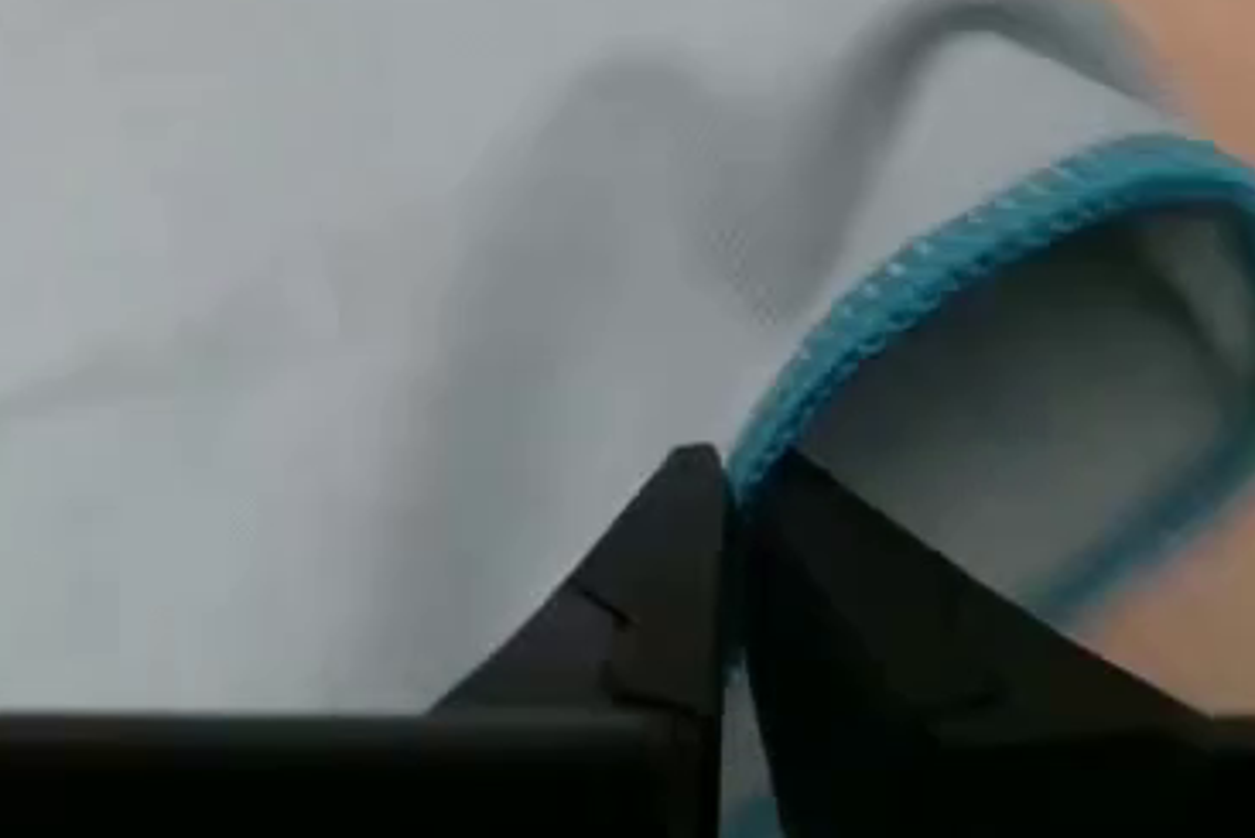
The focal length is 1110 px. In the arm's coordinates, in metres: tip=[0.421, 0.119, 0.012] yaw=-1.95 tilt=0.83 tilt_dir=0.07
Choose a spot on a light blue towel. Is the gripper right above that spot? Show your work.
Light blue towel: at (442, 104)
Going straight down, the gripper lands at: (788, 519)
Gap right in the picture ~ -0.050 m
Gap up in the picture ~ 0.065 m
Picture right, in the arm's axes = (cos(yaw), sin(yaw)) = (cos(-1.95), sin(-1.95)) = (-0.370, -0.929)
Picture up, in the arm's axes = (-sin(yaw), cos(yaw)) = (0.929, -0.370)
Move = gap right * picture right + gap up * picture up = -0.050 * (-0.370, -0.929) + 0.065 * (0.929, -0.370) = (0.079, 0.022) m
New position = tip + move = (0.421, 0.119) + (0.079, 0.022) = (0.500, 0.141) m
Distance to move = sqrt(0.079**2 + 0.022**2) = 0.082 m
Lined up (within 0.02 m)? 0.082 >= 0.02, so no
